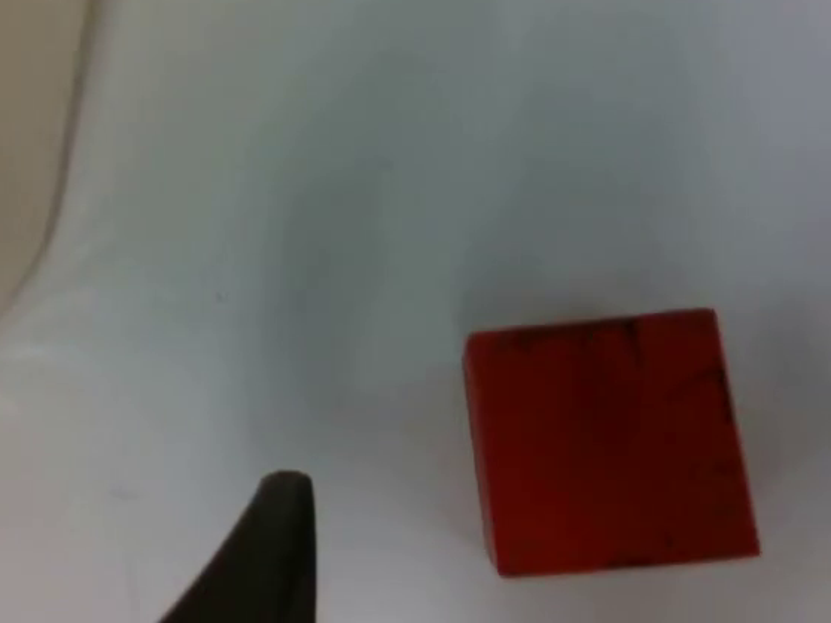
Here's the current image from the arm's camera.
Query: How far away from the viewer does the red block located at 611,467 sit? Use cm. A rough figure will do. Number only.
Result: 17
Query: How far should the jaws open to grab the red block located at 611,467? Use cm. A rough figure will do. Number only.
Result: 5
